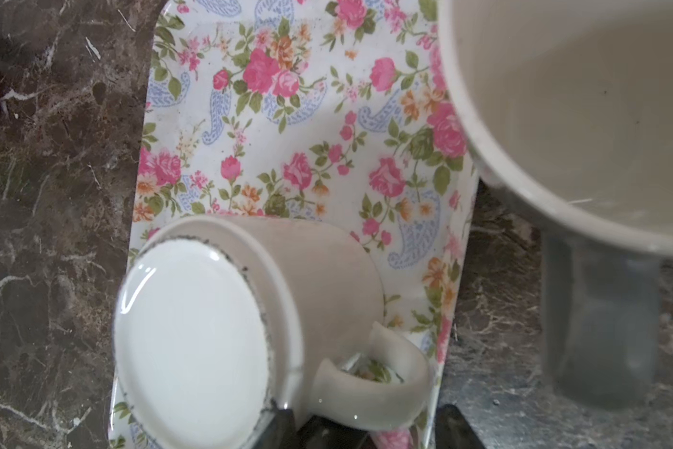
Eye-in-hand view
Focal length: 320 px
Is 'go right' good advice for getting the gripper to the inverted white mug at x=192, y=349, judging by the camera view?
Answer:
no
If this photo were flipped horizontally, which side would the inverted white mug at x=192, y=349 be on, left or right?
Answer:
right
